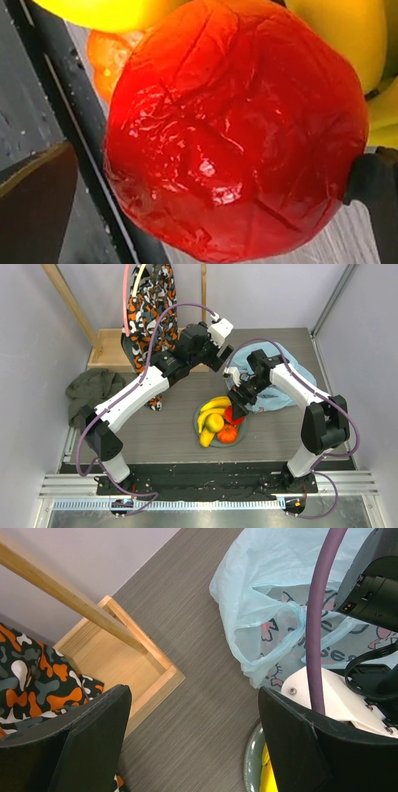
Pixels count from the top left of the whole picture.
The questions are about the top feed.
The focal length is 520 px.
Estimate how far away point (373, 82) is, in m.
0.18
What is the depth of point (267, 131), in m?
0.13
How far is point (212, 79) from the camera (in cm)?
12.9
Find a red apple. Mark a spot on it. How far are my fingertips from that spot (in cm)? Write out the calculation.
Where the fingertips would meet: at (219, 161), depth ≈ 14.9 cm
Red apple: at (234, 126), depth ≈ 12.6 cm
Forward = object depth - fingertip depth = 12.6 - 14.9 = -2.3 cm
Right of the fingertips ≈ 0.4 cm
Down from the fingertips ≈ -1.1 cm
Distance = sqrt(forward^2 + right^2 + down^2) = sqrt((-2.3)^2 + 0.4^2 + (-1.1)^2) = 2.6 cm
